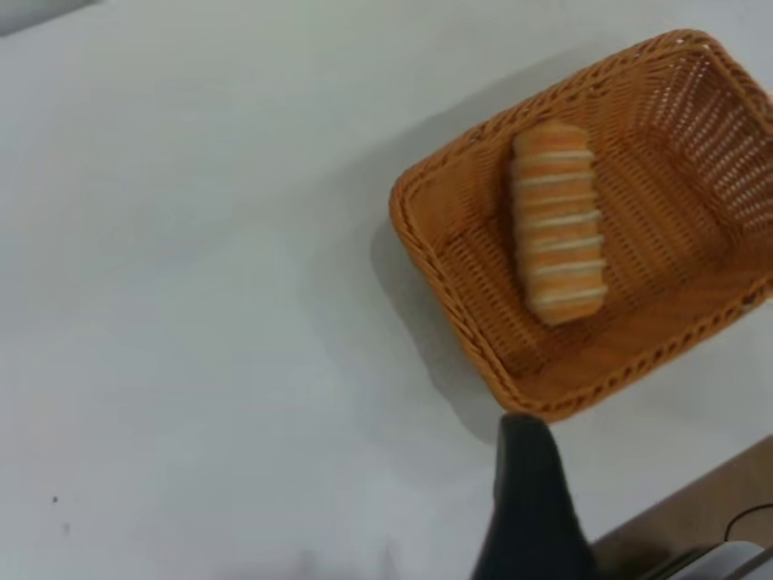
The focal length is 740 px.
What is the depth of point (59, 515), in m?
0.478
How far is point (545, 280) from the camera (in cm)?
52.6
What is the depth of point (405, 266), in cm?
55.3
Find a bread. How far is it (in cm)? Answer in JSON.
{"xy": [557, 222], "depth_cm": 53.0}
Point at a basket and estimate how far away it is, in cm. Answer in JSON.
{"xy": [459, 253], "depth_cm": 56.8}
